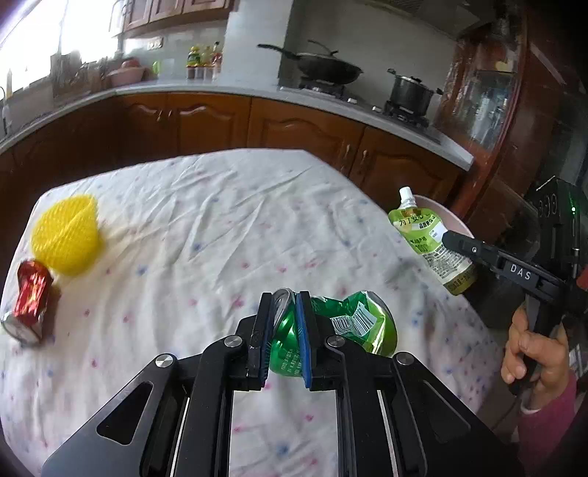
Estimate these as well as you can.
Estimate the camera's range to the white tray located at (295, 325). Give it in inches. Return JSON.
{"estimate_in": null}

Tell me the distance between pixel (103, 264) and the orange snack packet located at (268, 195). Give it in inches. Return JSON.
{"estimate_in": null}

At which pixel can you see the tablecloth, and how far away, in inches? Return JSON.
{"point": [206, 228], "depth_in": 11.4}

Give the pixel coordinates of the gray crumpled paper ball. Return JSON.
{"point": null}

